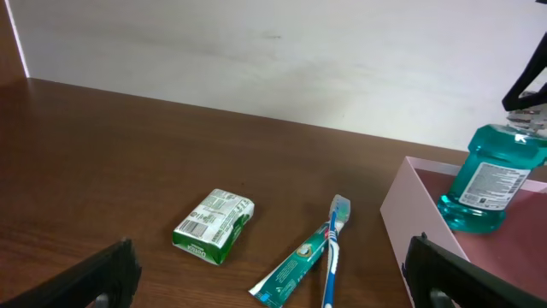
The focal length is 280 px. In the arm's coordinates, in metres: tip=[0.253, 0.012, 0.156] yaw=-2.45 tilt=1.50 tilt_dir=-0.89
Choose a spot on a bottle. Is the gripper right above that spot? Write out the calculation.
Bottle: at (495, 183)
Going straight down, the gripper lands: below the image
Error right in the image ≈ 0.264 m
Error up in the image ≈ 0.187 m
Image right, in the arm's axes = (cos(yaw), sin(yaw)) = (cos(-2.45), sin(-2.45)) = (-0.770, -0.638)
Image up, in the arm's axes = (-sin(yaw), cos(yaw)) = (0.638, -0.770)
Move = error right · image right + error up · image up = 0.264 · (-0.770, -0.638) + 0.187 · (0.638, -0.770) = (-0.084, -0.312) m
Target = tip + move = (0.253, 0.012) + (-0.084, -0.312) = (0.169, -0.300) m
Length of the move = √((-0.084)² + (-0.312)²) = 0.323 m
Lined up (within 0.02 m)? 0.323 ≥ 0.02, so no
